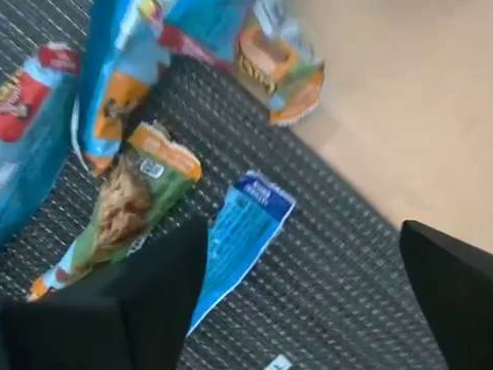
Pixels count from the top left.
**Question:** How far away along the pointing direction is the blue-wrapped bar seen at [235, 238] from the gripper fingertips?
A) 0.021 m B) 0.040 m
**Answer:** B

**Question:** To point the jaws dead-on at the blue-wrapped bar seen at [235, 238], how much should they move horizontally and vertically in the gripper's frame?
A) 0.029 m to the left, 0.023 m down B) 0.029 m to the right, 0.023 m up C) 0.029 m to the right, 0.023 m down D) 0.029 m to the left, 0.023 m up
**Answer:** A

